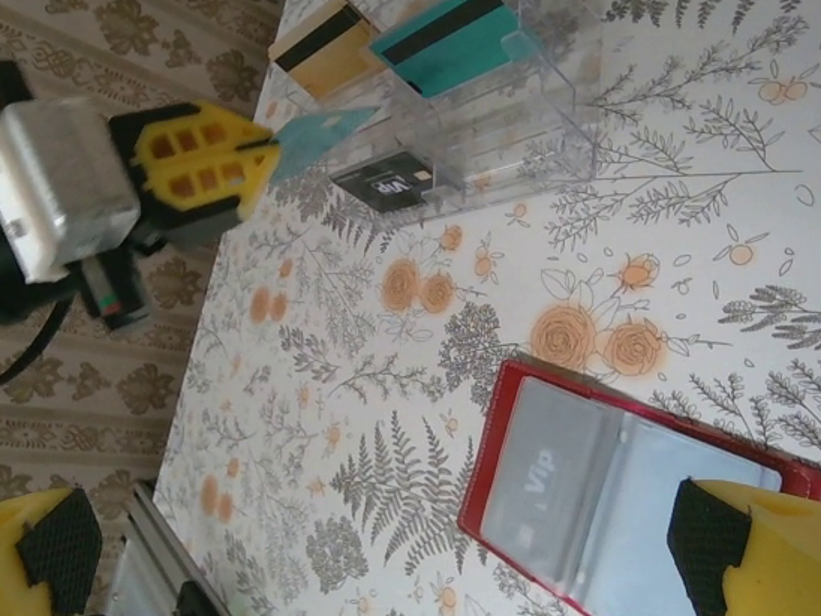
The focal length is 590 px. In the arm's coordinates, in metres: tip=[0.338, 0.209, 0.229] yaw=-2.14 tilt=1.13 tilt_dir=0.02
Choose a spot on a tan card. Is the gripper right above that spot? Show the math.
Tan card: pixel (319, 47)
Going straight down, the gripper lands at: (810, 521)
Offset right in the image ≈ -0.173 m
Offset up in the image ≈ 0.300 m
Image right, in the arm's axes = (cos(yaw), sin(yaw)) = (cos(-2.14), sin(-2.14)) = (-0.539, -0.842)
Image up, in the arm's axes = (-sin(yaw), cos(yaw)) = (0.842, -0.539)
Move = offset right * image right + offset up * image up = -0.173 * (-0.539, -0.842) + 0.300 * (0.842, -0.539) = (0.346, -0.016) m
Goal = tip + move = (0.338, 0.209) + (0.346, -0.016) = (0.684, 0.193) m
Distance to move = sqrt(0.346^2 + (-0.016)^2) = 0.346 m
Lined up (within 0.02 m)? 0.346 >= 0.02, so no
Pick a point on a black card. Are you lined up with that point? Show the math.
Black card: pixel (382, 179)
Going straight down, the gripper lands at: (810, 521)
Offset right in the image ≈ -0.190 m
Offset up in the image ≈ 0.234 m
Image right, in the arm's axes = (cos(yaw), sin(yaw)) = (cos(-2.14), sin(-2.14)) = (-0.539, -0.842)
Image up, in the arm's axes = (-sin(yaw), cos(yaw)) = (0.842, -0.539)
Move = offset right * image right + offset up * image up = -0.190 * (-0.539, -0.842) + 0.234 * (0.842, -0.539) = (0.299, 0.034) m
Goal = tip + move = (0.338, 0.209) + (0.299, 0.034) = (0.637, 0.243) m
Distance to move = sqrt(0.299^2 + 0.034^2) = 0.301 m
Lined up (within 0.02 m)? 0.301 >= 0.02, so no
